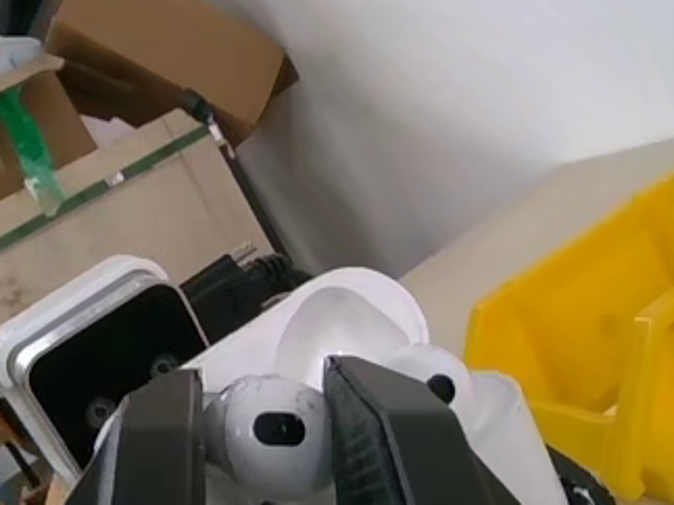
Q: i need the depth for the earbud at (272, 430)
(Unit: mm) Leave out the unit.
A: 93
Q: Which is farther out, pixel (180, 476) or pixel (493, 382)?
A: pixel (493, 382)
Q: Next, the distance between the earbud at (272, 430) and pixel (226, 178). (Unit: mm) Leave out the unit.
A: 1132
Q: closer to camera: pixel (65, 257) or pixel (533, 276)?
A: pixel (533, 276)
